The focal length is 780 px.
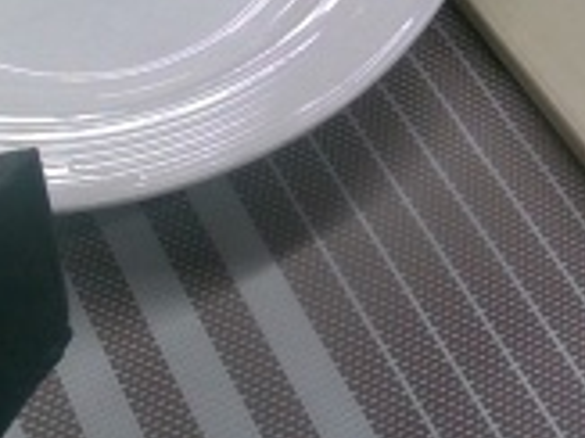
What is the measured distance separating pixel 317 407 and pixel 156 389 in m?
0.04

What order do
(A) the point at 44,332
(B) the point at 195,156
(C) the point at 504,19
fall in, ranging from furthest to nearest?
(C) the point at 504,19, (B) the point at 195,156, (A) the point at 44,332

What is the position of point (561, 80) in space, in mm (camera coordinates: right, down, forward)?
(76, -39, 214)

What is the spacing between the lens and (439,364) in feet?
0.60

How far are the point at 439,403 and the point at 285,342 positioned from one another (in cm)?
3.9

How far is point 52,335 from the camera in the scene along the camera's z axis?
0.09 m

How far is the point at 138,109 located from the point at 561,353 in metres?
0.12

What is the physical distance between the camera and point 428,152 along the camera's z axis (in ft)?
0.68

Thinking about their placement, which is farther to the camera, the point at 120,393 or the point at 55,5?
the point at 55,5

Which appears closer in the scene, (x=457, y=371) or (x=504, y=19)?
(x=457, y=371)

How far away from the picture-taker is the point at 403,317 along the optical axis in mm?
188

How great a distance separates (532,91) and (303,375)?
10.1 cm

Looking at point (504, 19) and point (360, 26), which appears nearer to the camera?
point (360, 26)

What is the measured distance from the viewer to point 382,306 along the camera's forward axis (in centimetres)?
18.9

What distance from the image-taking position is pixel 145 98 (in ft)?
0.64

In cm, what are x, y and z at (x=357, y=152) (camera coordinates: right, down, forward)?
(1.8, -1.8, 20.9)

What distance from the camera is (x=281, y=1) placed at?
0.719 feet

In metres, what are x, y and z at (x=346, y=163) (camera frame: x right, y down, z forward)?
(0.015, -0.015, 0.207)

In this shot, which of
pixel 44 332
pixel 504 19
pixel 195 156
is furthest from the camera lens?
pixel 504 19

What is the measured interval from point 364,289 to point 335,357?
0.02 metres

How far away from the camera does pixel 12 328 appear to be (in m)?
0.08

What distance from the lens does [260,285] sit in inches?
7.59
